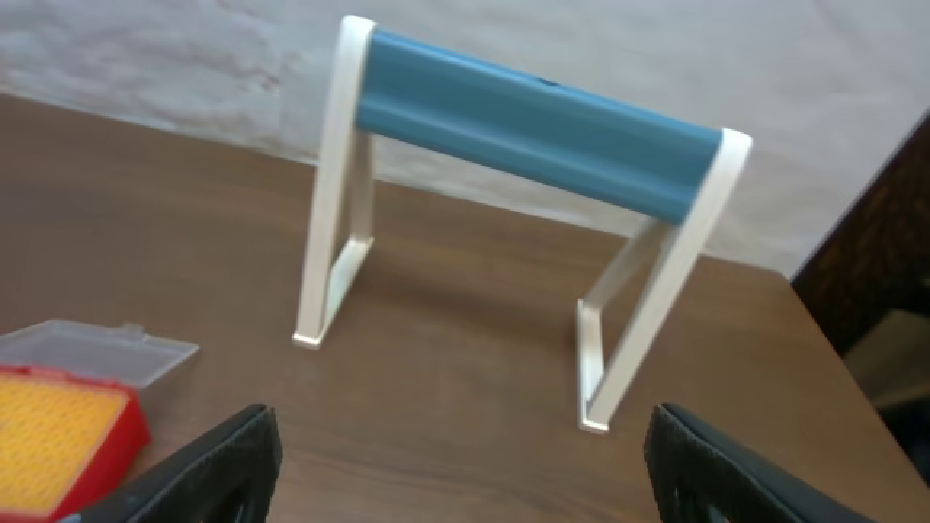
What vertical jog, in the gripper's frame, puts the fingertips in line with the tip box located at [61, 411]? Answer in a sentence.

The gripper's vertical error to the tip box located at [61, 411], expressed in its own frame, is 15.4cm down.

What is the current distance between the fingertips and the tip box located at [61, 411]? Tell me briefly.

34.0cm.

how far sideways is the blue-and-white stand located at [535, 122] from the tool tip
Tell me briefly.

For the blue-and-white stand located at [535, 122]: 4.7cm to the right.

